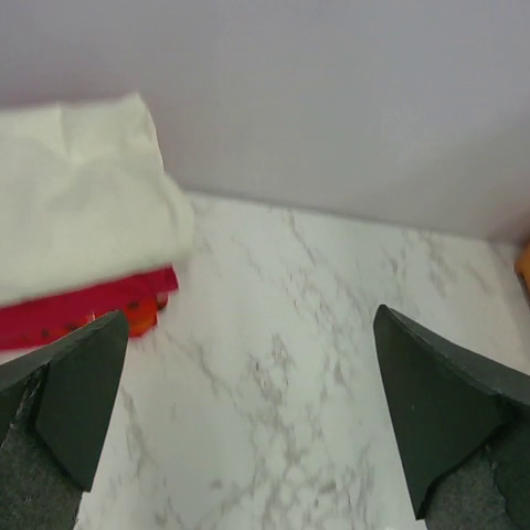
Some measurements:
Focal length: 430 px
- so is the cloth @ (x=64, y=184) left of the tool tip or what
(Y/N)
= Y
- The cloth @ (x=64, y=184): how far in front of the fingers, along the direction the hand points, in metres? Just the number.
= 0.225
